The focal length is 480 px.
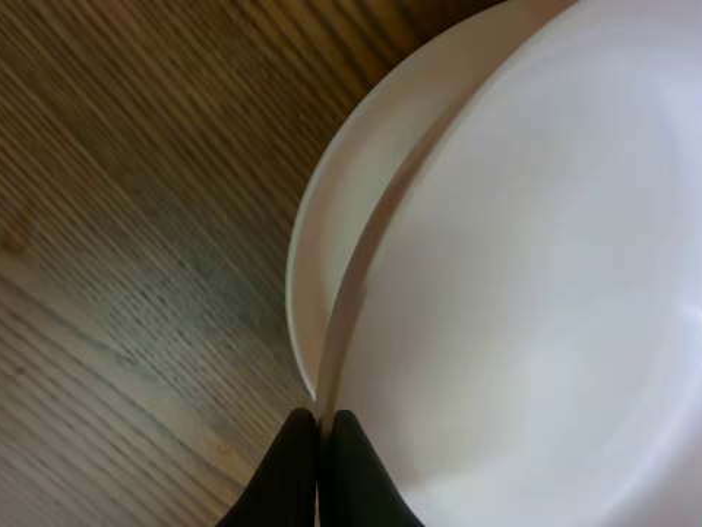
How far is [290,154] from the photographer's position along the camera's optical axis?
0.169 metres

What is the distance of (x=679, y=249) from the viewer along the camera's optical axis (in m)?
0.151

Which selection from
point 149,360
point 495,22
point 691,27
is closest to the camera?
point 691,27

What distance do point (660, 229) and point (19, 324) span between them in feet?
0.758

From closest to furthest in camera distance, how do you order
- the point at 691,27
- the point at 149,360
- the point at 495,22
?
the point at 691,27 → the point at 495,22 → the point at 149,360

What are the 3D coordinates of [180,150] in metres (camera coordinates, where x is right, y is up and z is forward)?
(-0.061, 0.041, 0.167)

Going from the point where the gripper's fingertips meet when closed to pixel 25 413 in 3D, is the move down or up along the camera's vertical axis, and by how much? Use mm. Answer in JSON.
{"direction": "down", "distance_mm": 30}

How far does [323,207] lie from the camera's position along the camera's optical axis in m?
0.164

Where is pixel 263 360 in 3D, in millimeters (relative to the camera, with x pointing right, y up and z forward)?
(-35, -39, 191)

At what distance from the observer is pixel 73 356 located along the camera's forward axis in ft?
0.614

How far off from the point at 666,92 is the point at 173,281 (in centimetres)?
16.9

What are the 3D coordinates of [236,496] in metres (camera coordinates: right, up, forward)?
(-0.051, -0.104, 0.208)

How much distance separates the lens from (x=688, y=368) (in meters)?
0.164

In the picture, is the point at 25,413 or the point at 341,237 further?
the point at 25,413

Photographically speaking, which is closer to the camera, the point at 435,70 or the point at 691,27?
the point at 691,27

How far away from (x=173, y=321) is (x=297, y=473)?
0.439ft

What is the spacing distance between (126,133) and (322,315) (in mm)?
95

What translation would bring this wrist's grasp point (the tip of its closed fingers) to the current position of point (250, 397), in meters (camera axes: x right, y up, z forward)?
(-0.035, -0.022, 0.100)

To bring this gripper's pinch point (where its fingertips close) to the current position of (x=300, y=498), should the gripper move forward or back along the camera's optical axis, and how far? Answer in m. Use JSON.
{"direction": "back", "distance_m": 0.032}

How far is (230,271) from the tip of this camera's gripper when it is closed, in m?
0.099

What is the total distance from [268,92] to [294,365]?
0.343ft

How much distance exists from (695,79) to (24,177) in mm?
216

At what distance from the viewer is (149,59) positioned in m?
0.159

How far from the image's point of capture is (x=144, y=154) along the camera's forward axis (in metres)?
0.167

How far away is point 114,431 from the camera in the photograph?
7.76 inches

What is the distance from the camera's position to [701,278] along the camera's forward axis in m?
0.156
